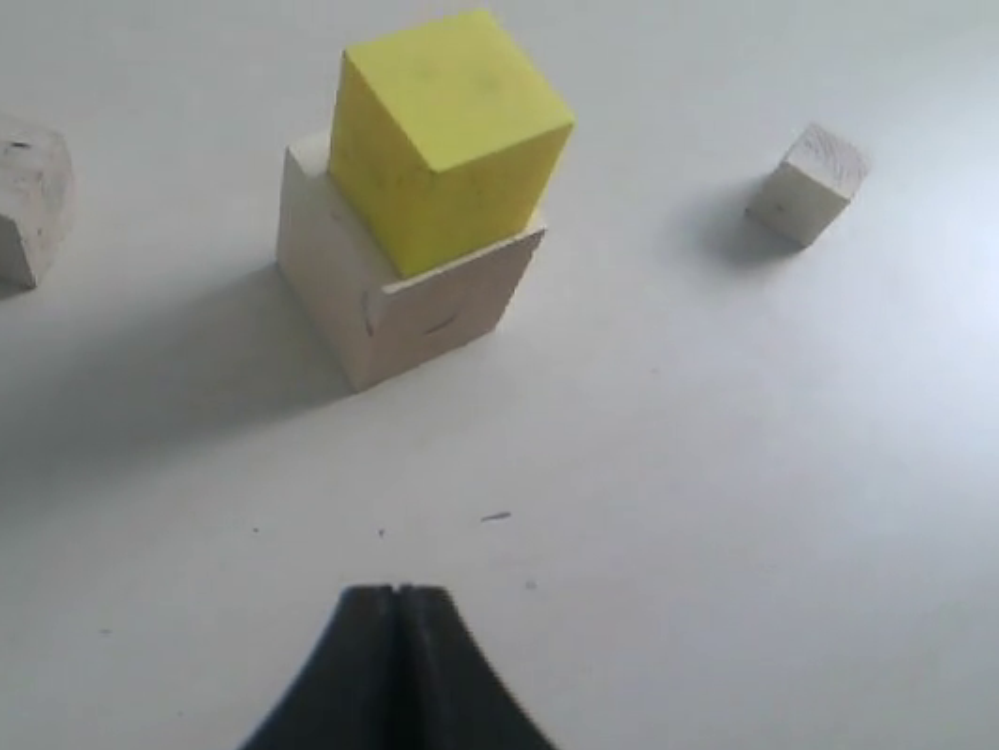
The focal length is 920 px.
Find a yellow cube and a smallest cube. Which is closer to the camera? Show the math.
Yellow cube: pixel (449, 130), depth ≈ 30.9 cm
Smallest cube: pixel (821, 173), depth ≈ 47.1 cm
Depths: 30.9 < 47.1
Closer to the camera: yellow cube
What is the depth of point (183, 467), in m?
0.39
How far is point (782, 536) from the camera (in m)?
0.42
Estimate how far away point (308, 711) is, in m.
0.08
